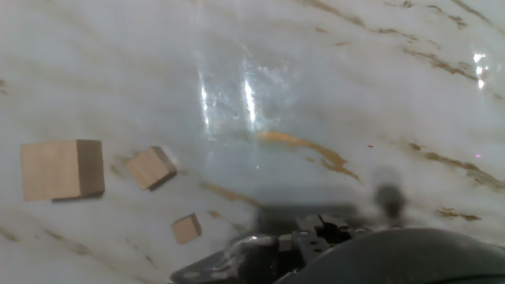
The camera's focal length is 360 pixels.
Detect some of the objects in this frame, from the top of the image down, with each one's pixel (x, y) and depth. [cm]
- wooden cube: [150, 168], 32.2 cm
- wooden cube: [56, 170], 30.4 cm
- wooden cube: [185, 229], 34.3 cm

